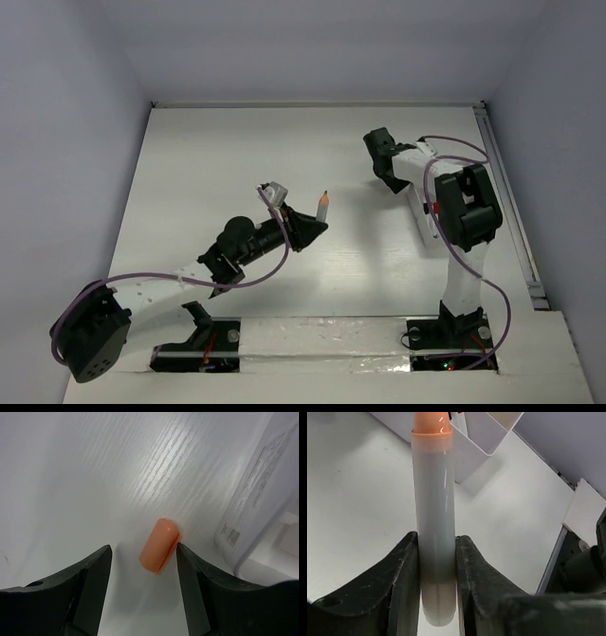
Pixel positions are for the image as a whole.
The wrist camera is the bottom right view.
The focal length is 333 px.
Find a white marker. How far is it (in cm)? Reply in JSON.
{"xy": [434, 508], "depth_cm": 11.6}
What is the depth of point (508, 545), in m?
0.469
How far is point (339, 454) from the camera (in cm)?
38.9
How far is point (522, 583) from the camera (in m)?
0.441
